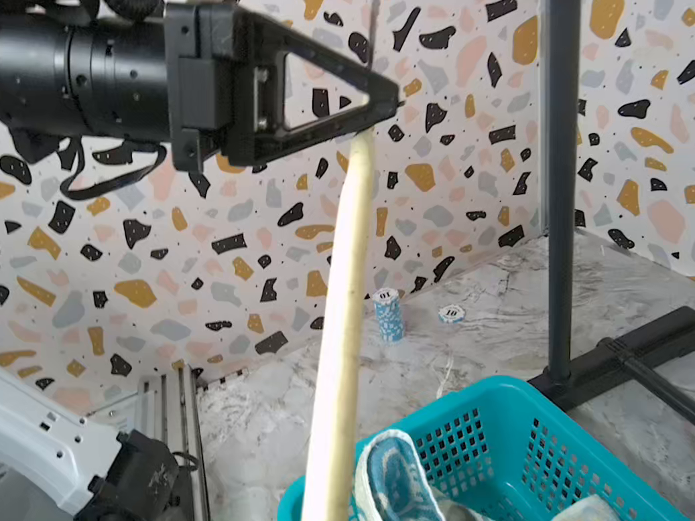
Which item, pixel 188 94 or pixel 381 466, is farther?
pixel 381 466

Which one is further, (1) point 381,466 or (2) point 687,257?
(2) point 687,257

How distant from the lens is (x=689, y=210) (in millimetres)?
669

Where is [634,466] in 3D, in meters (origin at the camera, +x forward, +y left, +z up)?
(0.471, -0.286, -0.194)

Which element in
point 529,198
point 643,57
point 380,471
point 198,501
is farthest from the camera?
point 529,198

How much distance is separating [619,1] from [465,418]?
582mm

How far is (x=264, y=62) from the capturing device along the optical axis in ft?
0.703

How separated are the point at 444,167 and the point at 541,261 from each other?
220 millimetres

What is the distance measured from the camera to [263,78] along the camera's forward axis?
8.69 inches

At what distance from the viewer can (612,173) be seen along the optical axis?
76.7 centimetres

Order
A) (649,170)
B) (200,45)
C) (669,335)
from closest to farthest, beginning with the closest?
(200,45) < (669,335) < (649,170)

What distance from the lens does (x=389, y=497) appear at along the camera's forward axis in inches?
13.52

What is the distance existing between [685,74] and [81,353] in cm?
92.6

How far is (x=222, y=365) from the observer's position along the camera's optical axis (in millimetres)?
779

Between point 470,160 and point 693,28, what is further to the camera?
point 470,160

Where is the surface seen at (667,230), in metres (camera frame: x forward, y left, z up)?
(0.709, -0.472, 0.041)

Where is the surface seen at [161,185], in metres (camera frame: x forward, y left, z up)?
(0.641, 0.273, 0.102)

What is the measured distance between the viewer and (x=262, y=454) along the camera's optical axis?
56.9cm

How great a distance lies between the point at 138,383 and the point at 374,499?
1.803ft

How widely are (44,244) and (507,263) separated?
28.77 inches

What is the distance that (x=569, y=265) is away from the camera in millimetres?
456

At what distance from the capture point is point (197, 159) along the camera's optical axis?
20.7cm

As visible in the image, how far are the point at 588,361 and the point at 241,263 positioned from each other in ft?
1.642
